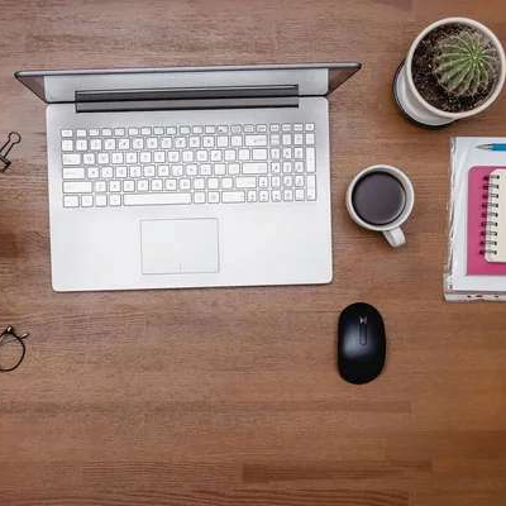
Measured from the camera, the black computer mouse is 1.158 m away.
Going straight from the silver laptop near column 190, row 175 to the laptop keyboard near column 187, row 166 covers 0.012 m.
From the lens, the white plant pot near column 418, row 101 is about 1.112 m away.
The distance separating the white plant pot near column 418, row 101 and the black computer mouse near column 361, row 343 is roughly 0.324 m.
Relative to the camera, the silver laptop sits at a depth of 1.159 m.
